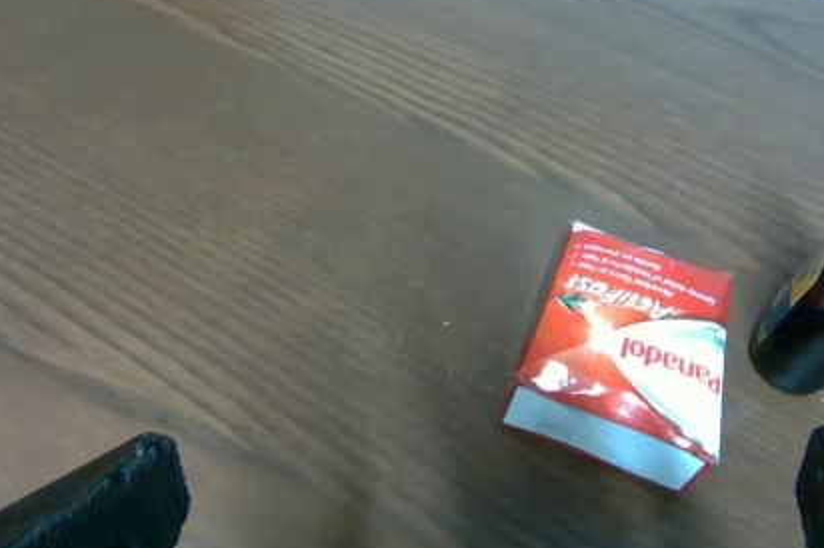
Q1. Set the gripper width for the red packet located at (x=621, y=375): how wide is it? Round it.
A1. 7 centimeters

